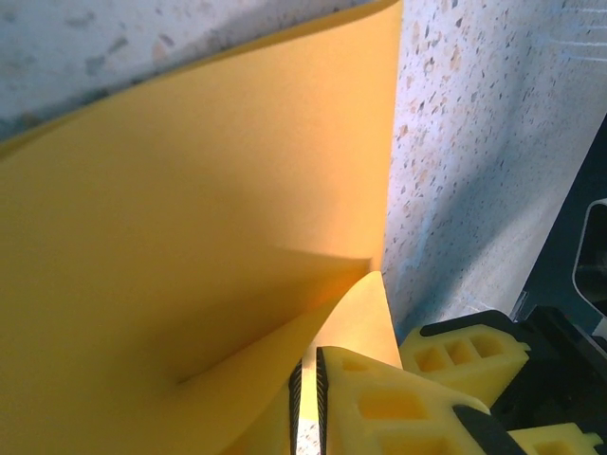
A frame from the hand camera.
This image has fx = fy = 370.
<question>At what distance from the camera does the thin orange-yellow creased paper sheet located at <190, 237> appear? Tell me briefly.</question>
<answer>Roughly 2.2 inches.</answer>
<question>At what distance from the camera does the surface at <206, 301> appear? Tell me briefly.</question>
<answer>Roughly 2.5 inches.</answer>
<question>At what distance from the camera does the surface at <365, 141> appear? Tell me briefly.</question>
<answer>Roughly 3.2 inches.</answer>
<question>At what distance from the camera does the surface at <363, 103> appear? Tell me briefly.</question>
<answer>Roughly 3.0 inches.</answer>
<question>At what distance from the camera does the surface at <372, 302> appear? Tell me briefly.</question>
<answer>Roughly 4.3 inches.</answer>
<question>At what distance from the camera does the surface at <413, 89> appear? Tell me briefly.</question>
<answer>Roughly 3.6 inches.</answer>
